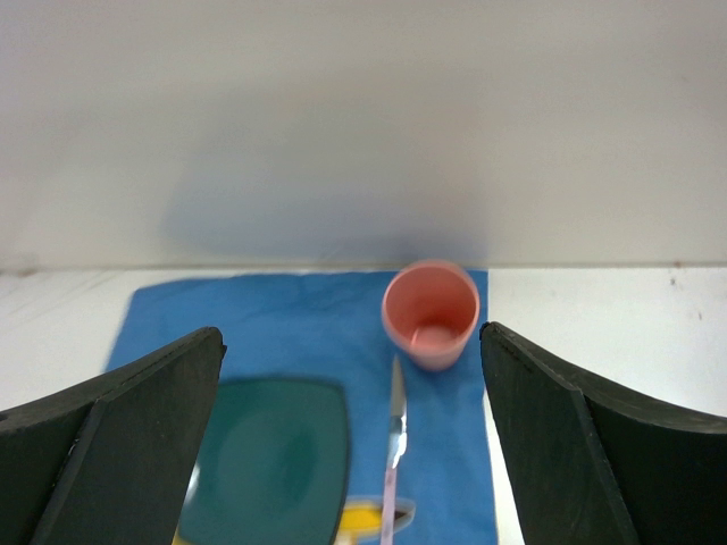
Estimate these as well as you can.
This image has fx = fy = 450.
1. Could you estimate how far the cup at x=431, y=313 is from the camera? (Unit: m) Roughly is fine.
0.51 metres
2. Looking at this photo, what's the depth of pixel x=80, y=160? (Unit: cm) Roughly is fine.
49 centimetres
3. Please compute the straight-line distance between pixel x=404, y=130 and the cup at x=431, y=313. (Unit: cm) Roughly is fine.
21 centimetres
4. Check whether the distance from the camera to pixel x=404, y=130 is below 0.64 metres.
yes
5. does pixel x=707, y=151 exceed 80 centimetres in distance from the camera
no
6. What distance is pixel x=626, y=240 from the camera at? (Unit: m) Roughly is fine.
0.48 metres
